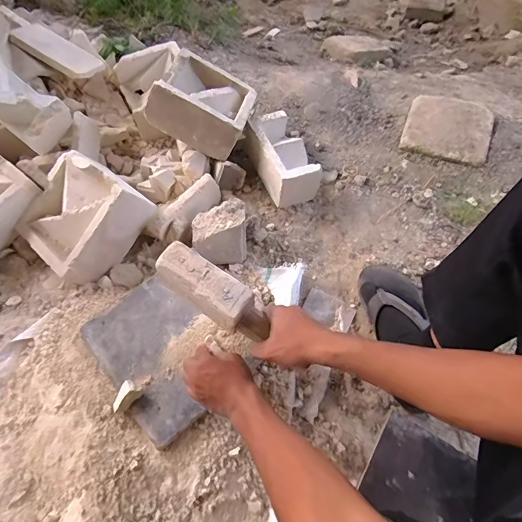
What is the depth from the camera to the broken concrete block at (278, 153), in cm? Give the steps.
Edge pixels: (258, 115), (306, 202)
True size across the line of sight ~ 23.1 cm
Size in pixels = sqrt((306 - 258)**2 + (202 - 115)**2) = 99 px
Focal length ~ 380 px
Depth = focal length * true size / size in pixels = 380 * 23.1 / 99 = 88.7 cm
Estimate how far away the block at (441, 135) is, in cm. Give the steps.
Edge pixels: (406, 117), (492, 139)
True size across the line of sight ~ 21.9 cm
Size in pixels = sqrt((492 - 406)**2 + (139 - 117)**2) = 89 px
Depth = focal length * true size / size in pixels = 380 * 21.9 / 89 = 93.5 cm
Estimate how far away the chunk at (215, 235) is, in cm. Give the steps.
Edge pixels: (229, 199), (229, 264)
True size across the line of sight ~ 13.1 cm
Size in pixels = 264 - 199 = 65 px
Depth = focal length * true size / size in pixels = 380 * 13.1 / 65 = 76.6 cm
